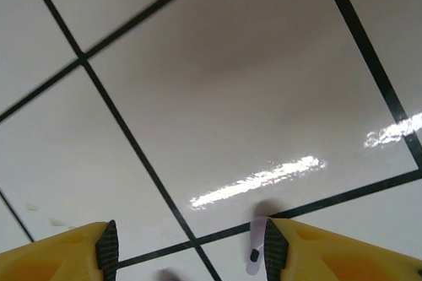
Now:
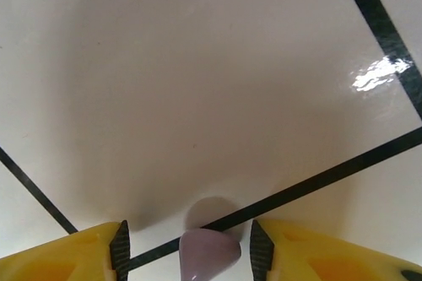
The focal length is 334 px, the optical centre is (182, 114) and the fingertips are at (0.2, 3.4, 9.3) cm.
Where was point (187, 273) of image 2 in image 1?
[255, 243]
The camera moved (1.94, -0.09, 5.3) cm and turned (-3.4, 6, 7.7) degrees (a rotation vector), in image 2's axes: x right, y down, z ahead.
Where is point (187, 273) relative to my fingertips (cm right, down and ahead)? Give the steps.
Match in image 1: (255, 243)
Lens distortion: small
Without the rotation = (255, 243) rotated by (3.4, -6, -7.7) degrees = (233, 210)
Disparity in y = 210 − 273 = -63 px
Pixels from centre = 210 − 114 = 96 px
Depth = (focal length × move down − pixels from centre × move ahead) / disparity = (334 × (-0.09) − 96 × 5.3) / (-63) = (-30.06 − 508.8) / (-63) = -538.86 / (-63) = 8.6 cm
Right of the camera = (x − centre x) × depth / focal length = (187 − 182) × 8.6 / 334 = 0.1 cm
Down from the camera = (y − centre y) × depth / focal length = (273 − 114) × 8.6 / 334 = 4.1 cm
Offset = (right, down, depth) − fingertips = (0.1, 4.1, 8.6) − (0.2, 3.4, 9.3) = (-0.1, 0.7, -0.7) cm
If I closed now, would that point be between the fingertips? yes
